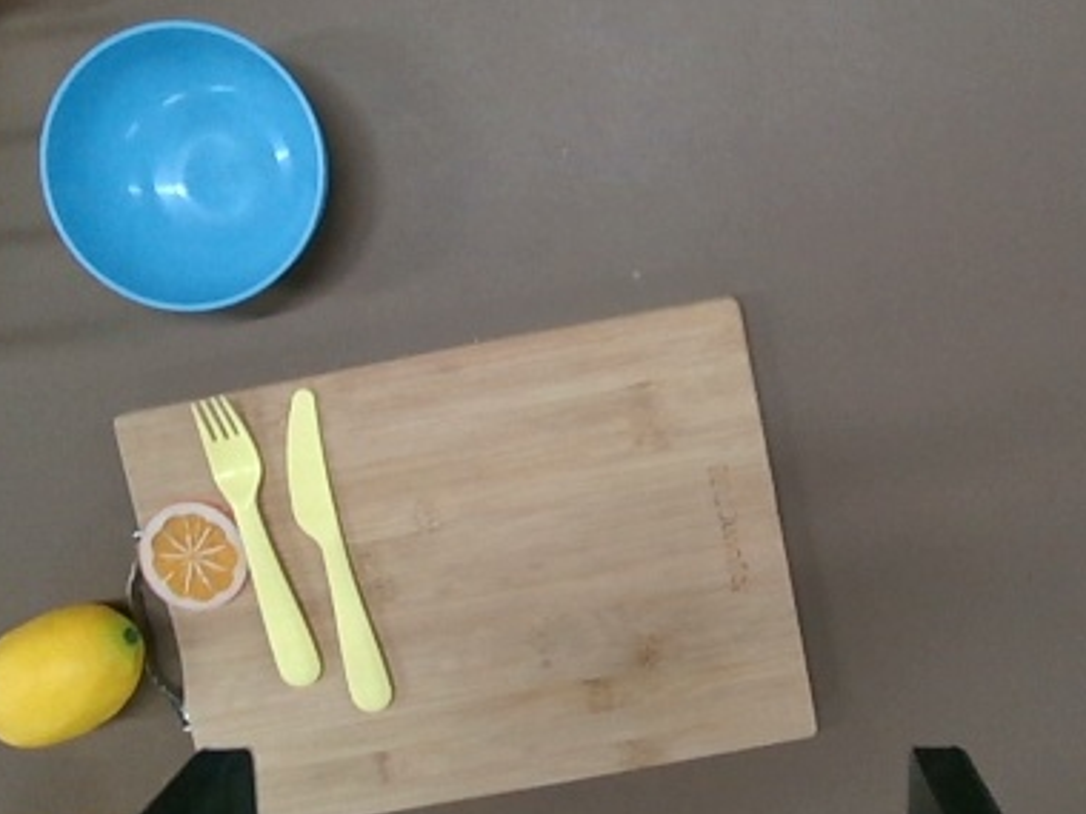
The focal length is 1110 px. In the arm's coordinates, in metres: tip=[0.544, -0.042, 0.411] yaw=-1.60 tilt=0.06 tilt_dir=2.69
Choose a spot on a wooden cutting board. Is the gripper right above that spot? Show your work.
Wooden cutting board: pixel (561, 515)
Where the gripper would land: (653, 365)
Error right in the picture ≈ -0.050 m
Error up in the picture ≈ -0.077 m
Picture right, in the arm's axes = (cos(yaw), sin(yaw)) = (cos(-1.60), sin(-1.60)) = (-0.029, -1.000)
Picture up, in the arm's axes = (-sin(yaw), cos(yaw)) = (1.000, -0.029)
Move = error right * picture right + error up * picture up = -0.050 * (-0.029, -1.000) + (-0.077) * (1.000, -0.029) = (-0.076, 0.052) m
New position = tip + move = (0.544, -0.042) + (-0.076, 0.052) = (0.468, 0.010) m
Distance to move = sqrt((-0.076)^2 + 0.052^2) = 0.092 m
Lined up (within 0.02 m)? 0.092 >= 0.02, so no
